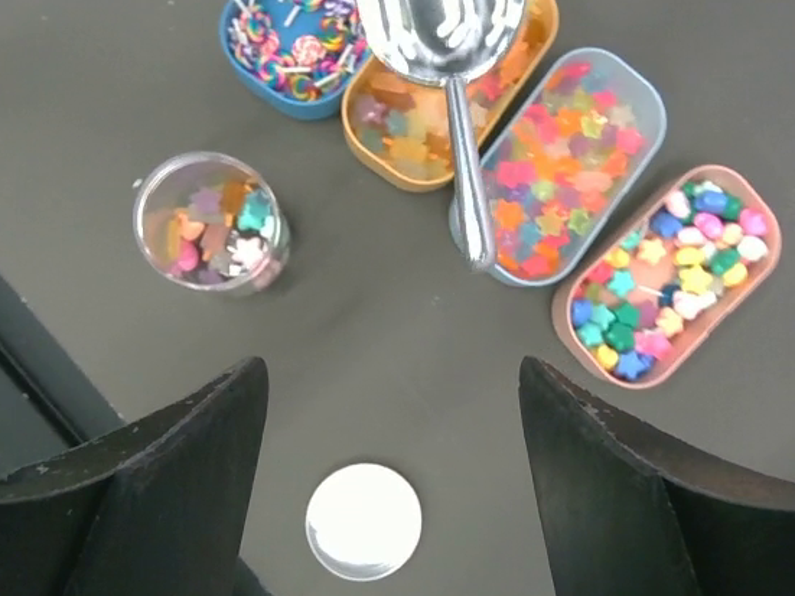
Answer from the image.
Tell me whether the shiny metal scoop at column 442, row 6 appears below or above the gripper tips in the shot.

above

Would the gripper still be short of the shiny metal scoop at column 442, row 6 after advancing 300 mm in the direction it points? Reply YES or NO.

NO

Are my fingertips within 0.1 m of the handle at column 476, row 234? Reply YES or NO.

YES

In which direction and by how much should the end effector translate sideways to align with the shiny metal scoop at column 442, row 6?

0.015 m right

